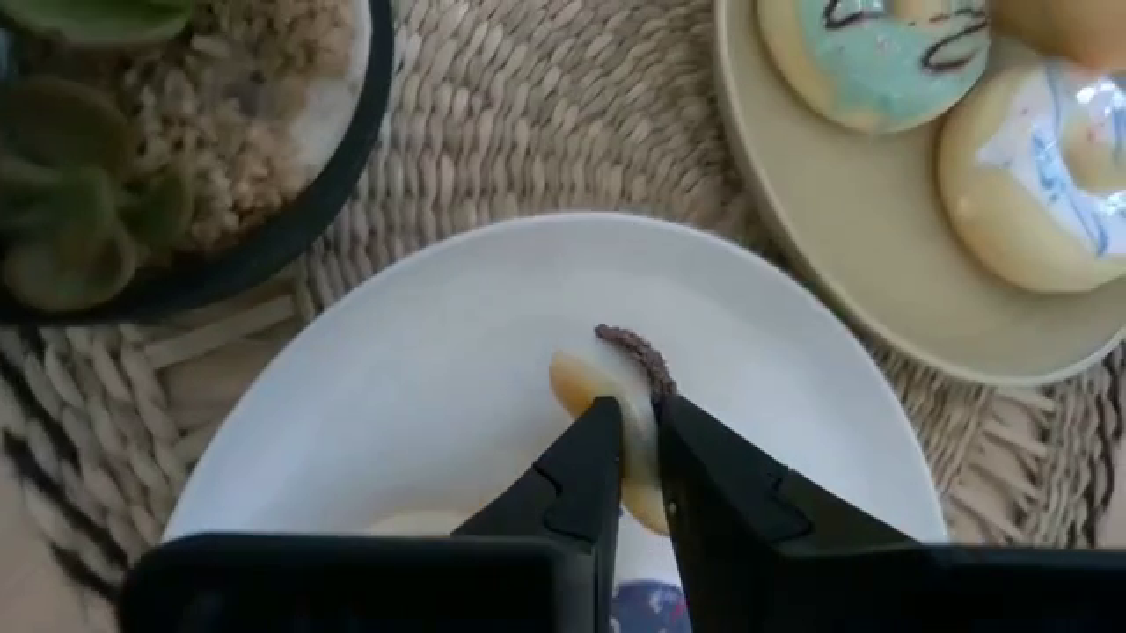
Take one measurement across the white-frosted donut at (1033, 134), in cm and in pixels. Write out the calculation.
True span ≈ 7.6 cm
Opposite edges: (1031, 65), (1031, 289)
Span in the image = 289 - 65 = 224 px
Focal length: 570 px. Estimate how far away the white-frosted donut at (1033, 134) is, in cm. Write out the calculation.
Depth = focal length × true span / span in the image = 570 × 7.6 / 224 = 19.3 cm
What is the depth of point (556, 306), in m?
0.153
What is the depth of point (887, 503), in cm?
17.3
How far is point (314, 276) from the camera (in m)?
0.146
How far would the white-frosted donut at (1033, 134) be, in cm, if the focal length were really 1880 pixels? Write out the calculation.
Depth = focal length × true span / span in the image = 1880 × 7.6 / 224 = 63.8 cm
